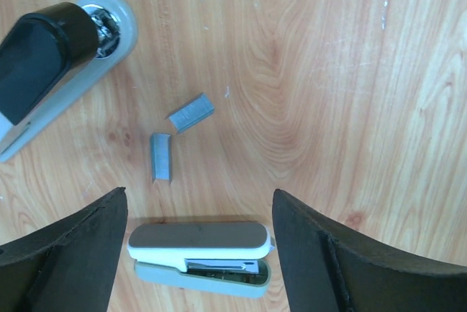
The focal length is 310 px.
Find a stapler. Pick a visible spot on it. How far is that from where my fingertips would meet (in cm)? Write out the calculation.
Where the fingertips would meet: pixel (199, 196), depth ≈ 14.9 cm
Stapler: pixel (201, 257), depth ≈ 21.5 cm
Forward = object depth − fingertip depth = 21.5 − 14.9 = 6.6 cm
Right of the fingertips ≈ 0.1 cm
Down from the fingertips ≈ 5.0 cm
Total distance = √(forward² + right² + down²) = √(6.6² + 0.1² + 5.0²) = 8.3 cm
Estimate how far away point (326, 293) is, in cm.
8.7
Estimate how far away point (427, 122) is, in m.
0.175
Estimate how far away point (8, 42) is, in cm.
12.9
